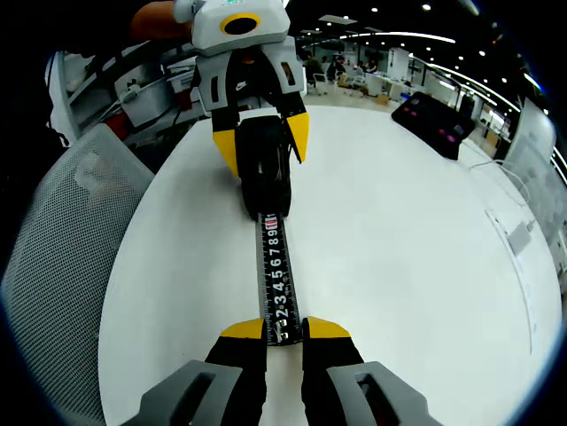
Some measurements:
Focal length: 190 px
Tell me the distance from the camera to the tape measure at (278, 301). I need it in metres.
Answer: Depth: 0.122 m.
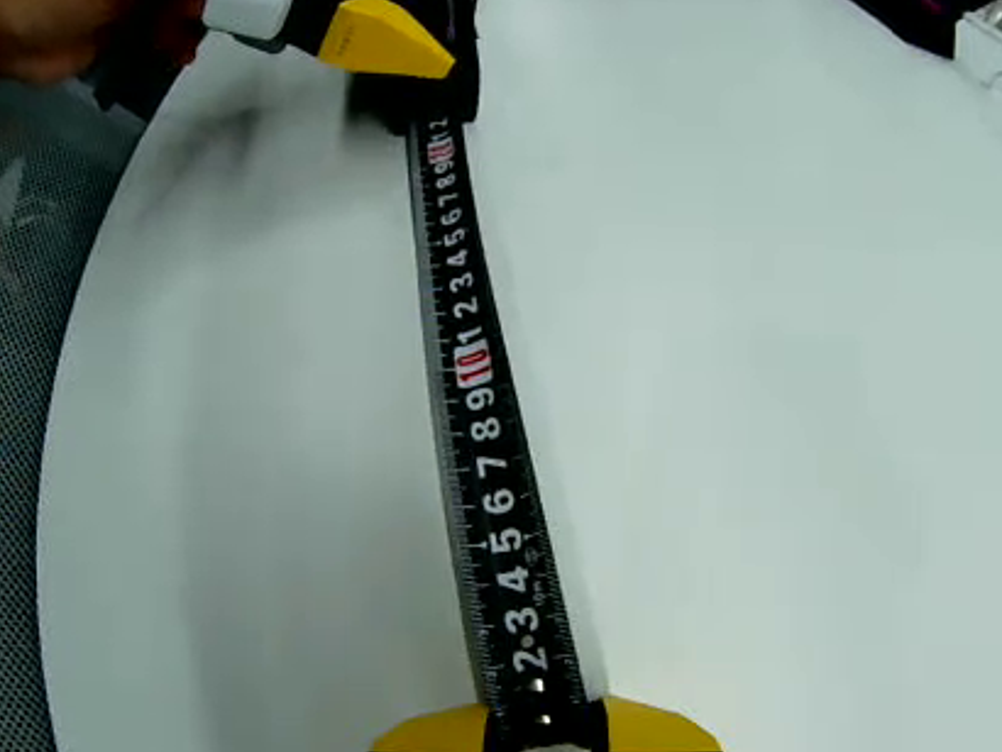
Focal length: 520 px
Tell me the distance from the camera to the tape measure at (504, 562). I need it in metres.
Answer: Depth: 0.113 m.
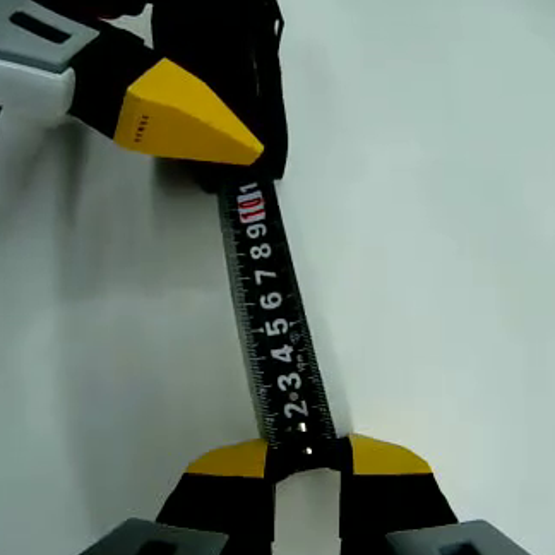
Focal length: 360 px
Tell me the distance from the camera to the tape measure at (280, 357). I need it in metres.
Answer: Depth: 0.114 m.
